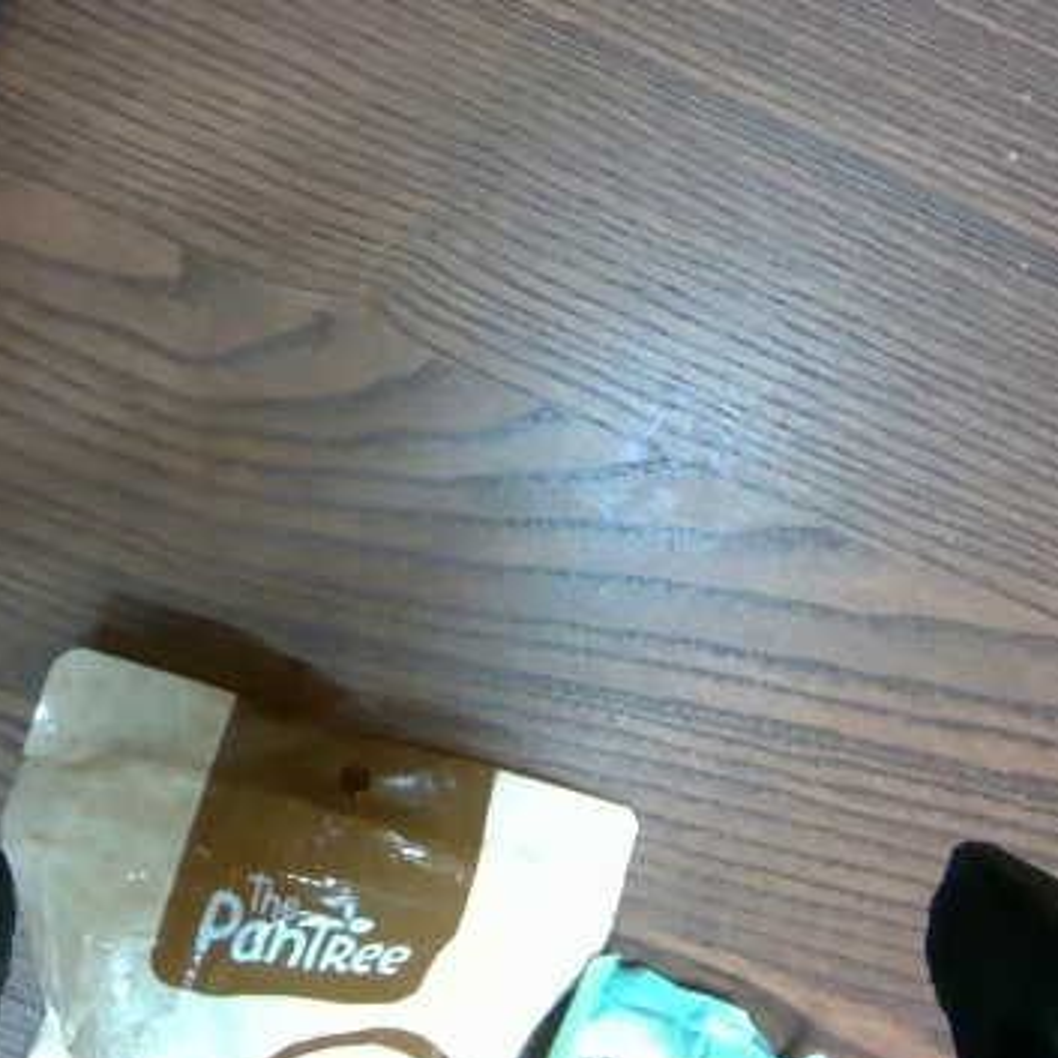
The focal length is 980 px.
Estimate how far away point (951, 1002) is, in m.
0.092
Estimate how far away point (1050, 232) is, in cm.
25.6
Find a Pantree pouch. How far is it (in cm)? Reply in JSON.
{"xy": [319, 897], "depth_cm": 22.8}
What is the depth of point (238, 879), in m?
0.224
